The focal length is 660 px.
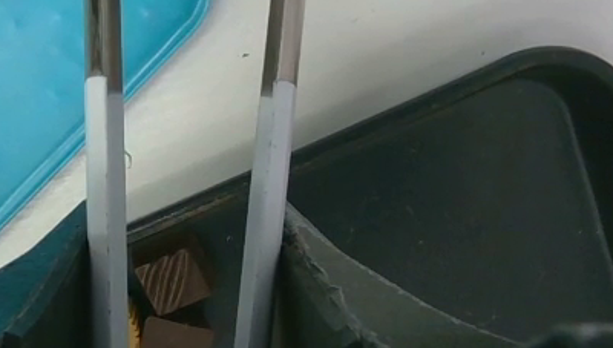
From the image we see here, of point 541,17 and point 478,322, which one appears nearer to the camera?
point 541,17

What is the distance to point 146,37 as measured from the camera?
0.227 meters

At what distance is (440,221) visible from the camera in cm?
27.8

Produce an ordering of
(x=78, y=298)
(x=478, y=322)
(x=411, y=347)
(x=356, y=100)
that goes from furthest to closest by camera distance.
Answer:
(x=478, y=322) > (x=356, y=100) > (x=78, y=298) > (x=411, y=347)

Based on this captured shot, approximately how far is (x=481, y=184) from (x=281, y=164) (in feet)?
0.580

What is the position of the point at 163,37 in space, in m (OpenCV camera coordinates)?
(-0.051, -0.048, 0.228)

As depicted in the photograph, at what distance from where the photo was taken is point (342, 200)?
0.266 m

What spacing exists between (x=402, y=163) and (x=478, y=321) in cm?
8.1

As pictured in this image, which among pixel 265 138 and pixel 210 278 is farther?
pixel 210 278

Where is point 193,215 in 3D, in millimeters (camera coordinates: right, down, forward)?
(-41, 15, 235)

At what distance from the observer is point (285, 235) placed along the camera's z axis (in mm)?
118

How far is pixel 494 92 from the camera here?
0.264 metres

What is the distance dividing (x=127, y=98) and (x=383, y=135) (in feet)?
0.320

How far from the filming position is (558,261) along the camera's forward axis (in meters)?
0.296

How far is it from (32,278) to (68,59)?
15.0 cm

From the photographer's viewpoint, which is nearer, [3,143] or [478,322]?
[3,143]

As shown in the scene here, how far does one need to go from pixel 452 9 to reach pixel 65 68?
0.142m

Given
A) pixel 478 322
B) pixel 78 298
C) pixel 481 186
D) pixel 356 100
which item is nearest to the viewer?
pixel 78 298

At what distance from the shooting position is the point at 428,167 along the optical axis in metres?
0.269

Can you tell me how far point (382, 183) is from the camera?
0.876 feet

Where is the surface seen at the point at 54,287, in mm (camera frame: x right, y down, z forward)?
(-35, 16, 89)

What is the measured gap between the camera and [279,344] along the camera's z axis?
11.5 cm
